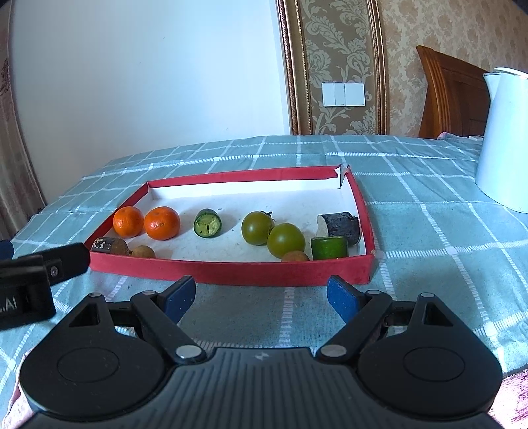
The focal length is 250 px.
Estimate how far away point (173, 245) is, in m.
0.277
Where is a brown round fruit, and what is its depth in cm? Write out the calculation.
Position in the image: (292, 256)
Edge pixels: (283, 256), (307, 255)
Size in the image = sqrt((307 - 283)^2 + (256 - 255)^2) = 24 px
Real size: about 2.0 cm
Depth = focal length * real size / size in the image = 250 * 2.0 / 24 = 20.8 cm
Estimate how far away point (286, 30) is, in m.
0.648
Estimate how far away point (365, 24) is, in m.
0.652
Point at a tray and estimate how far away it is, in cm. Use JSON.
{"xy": [297, 194], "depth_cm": 34.3}
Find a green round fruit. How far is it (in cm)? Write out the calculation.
Position in the image: (284, 239)
Edge pixels: (267, 245), (302, 234)
Size in the image = sqrt((302 - 267)^2 + (245 - 234)^2) = 37 px
Real size: about 3.4 cm
Depth = focal length * real size / size in the image = 250 * 3.4 / 37 = 23.0 cm
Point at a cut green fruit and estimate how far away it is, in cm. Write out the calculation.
Position in the image: (208, 222)
Edge pixels: (207, 208), (207, 237)
Size in the image = 237 - 208 = 29 px
Real size: about 3.3 cm
Depth = focal length * real size / size in the image = 250 * 3.3 / 29 = 28.4 cm
